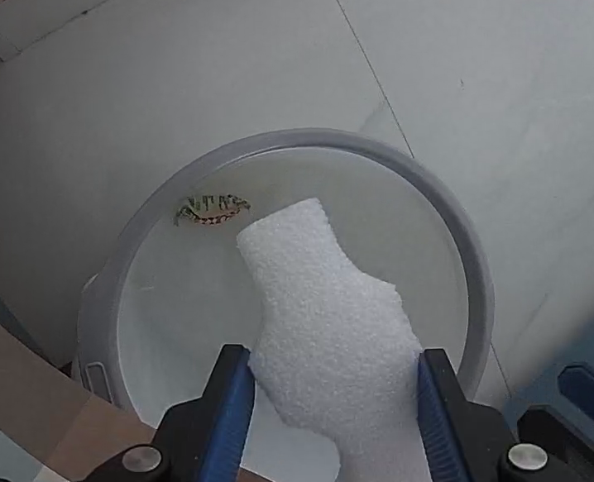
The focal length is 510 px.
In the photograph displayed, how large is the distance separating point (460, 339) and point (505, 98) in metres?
0.358

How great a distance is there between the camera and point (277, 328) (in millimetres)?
112

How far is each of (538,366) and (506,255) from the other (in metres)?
0.165

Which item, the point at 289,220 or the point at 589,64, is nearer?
the point at 289,220

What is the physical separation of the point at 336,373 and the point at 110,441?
10.4 centimetres

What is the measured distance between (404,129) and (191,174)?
0.324 m

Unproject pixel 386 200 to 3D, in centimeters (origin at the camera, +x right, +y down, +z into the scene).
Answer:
(4.7, -2.1, 26.5)

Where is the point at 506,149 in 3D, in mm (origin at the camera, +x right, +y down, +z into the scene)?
(231, -102, 525)

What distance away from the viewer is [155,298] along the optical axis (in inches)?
14.86

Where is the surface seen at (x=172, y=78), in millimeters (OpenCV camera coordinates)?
(-109, -141, 419)

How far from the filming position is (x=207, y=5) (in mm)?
417

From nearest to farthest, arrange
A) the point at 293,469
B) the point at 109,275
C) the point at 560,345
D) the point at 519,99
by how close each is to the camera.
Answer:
1. the point at 109,275
2. the point at 293,469
3. the point at 519,99
4. the point at 560,345

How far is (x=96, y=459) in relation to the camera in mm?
159

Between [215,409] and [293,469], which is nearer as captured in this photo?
[215,409]

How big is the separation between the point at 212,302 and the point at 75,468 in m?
0.261

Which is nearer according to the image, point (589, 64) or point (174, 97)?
point (174, 97)

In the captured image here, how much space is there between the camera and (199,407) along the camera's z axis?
0.093 m

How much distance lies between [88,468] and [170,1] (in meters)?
0.386

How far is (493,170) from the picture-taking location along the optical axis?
52.3 cm

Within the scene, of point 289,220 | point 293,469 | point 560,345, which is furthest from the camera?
point 560,345

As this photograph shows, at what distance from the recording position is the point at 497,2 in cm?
50.0

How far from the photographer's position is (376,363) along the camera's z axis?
0.110 meters
